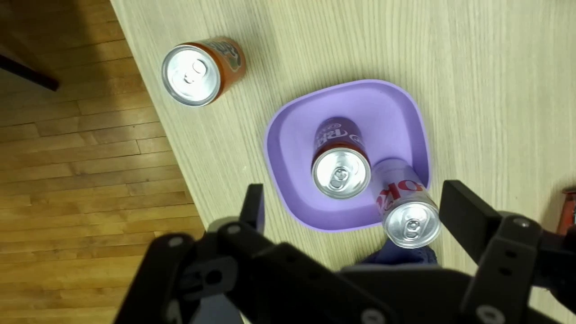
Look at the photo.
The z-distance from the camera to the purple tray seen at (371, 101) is 15.0 inches.
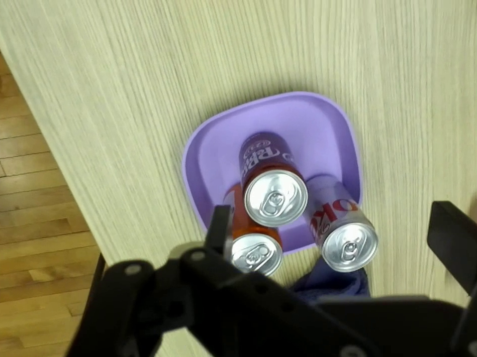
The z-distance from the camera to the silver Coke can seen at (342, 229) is 13.2 inches.
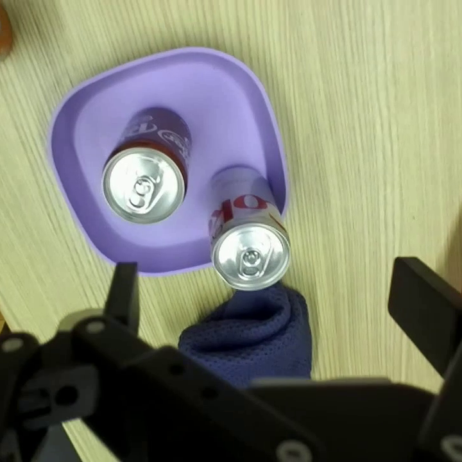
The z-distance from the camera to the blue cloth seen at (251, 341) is 17.3 inches.
